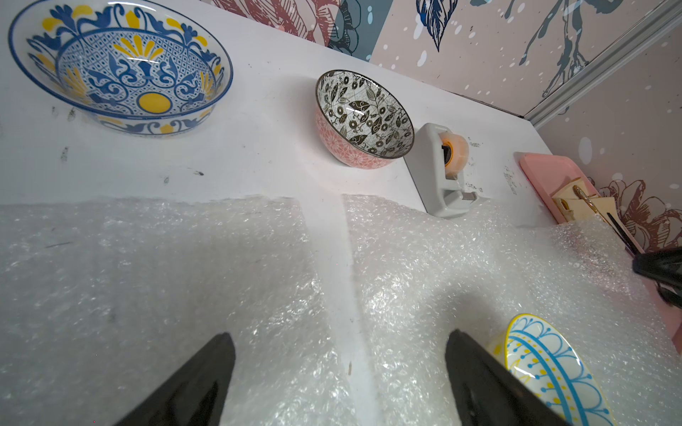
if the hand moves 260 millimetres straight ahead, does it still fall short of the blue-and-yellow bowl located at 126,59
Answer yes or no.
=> no
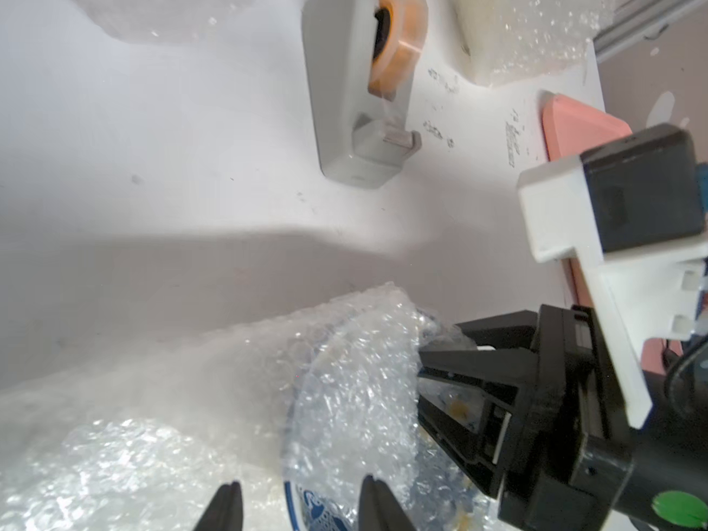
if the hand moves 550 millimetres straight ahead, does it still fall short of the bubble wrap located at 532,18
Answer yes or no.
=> no
